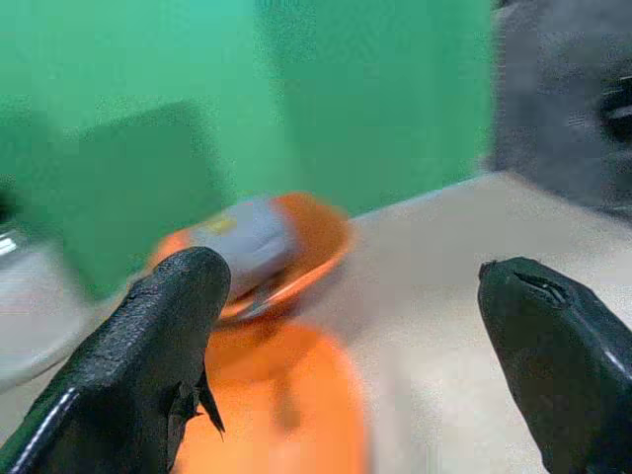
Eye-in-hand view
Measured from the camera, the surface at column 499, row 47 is 45.5 centimetres away.
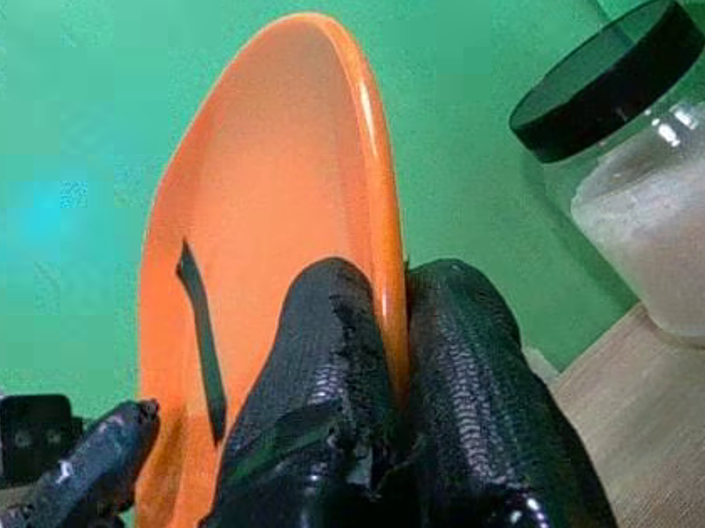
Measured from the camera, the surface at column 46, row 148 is 44.4 centimetres away.
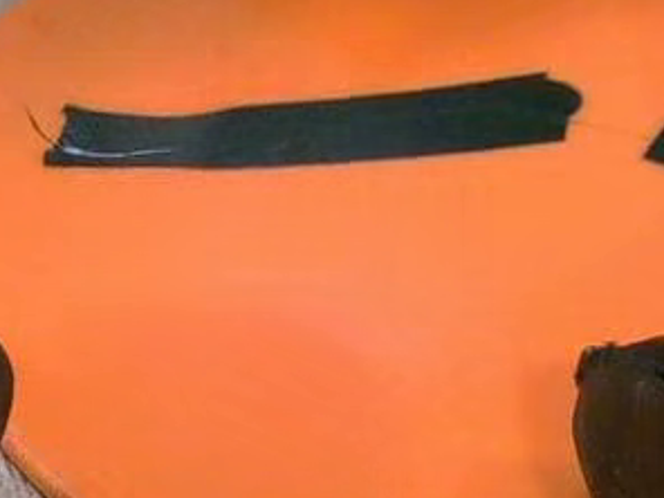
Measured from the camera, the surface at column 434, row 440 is 11.2 centimetres away.
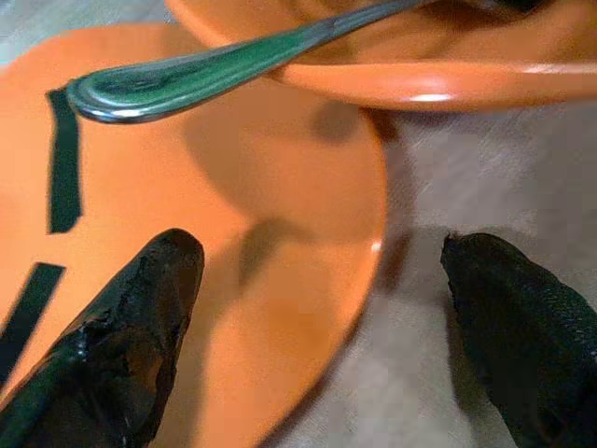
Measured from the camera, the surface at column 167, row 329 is 7.4 centimetres away.
